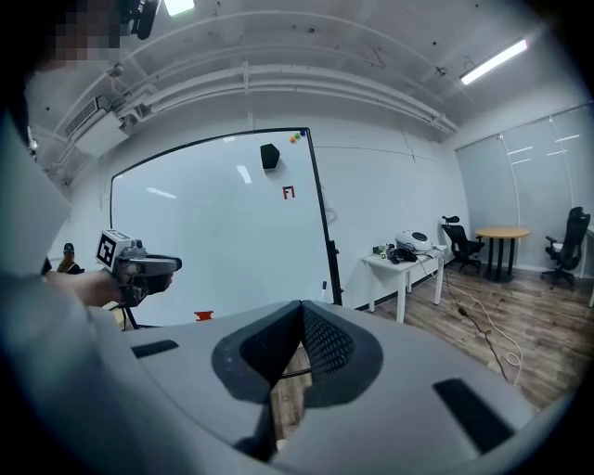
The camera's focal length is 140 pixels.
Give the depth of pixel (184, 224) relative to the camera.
The camera is separated from pixel (184, 224) by 521 millimetres.

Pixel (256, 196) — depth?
Judging by eye, pixel (256, 196) is 582 millimetres from the camera.

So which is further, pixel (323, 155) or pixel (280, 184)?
For pixel (323, 155) versus pixel (280, 184), the deeper object is pixel (323, 155).

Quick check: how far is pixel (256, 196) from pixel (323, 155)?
A string stretched from pixel (256, 196) to pixel (323, 155) would measure 1366 millimetres.

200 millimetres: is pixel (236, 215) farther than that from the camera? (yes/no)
yes

